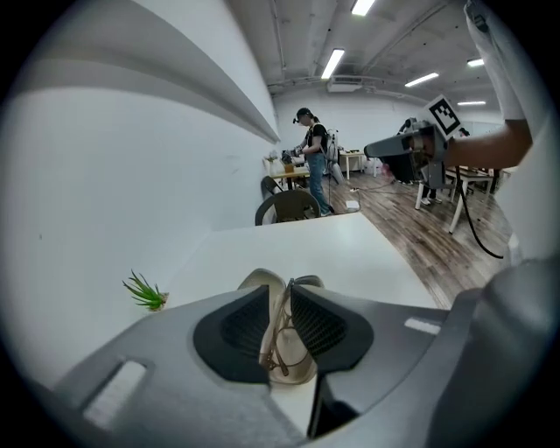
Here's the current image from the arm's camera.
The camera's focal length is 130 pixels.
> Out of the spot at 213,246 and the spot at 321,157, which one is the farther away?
The spot at 321,157
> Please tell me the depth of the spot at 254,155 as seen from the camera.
Approx. 136.0 cm
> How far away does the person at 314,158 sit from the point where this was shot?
Approx. 162.2 cm
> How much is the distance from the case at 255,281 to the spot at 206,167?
Approx. 56.3 cm
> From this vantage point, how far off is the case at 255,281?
Approx. 23.2 cm
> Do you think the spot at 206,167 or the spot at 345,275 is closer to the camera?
The spot at 345,275
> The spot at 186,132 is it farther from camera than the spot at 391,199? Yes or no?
No
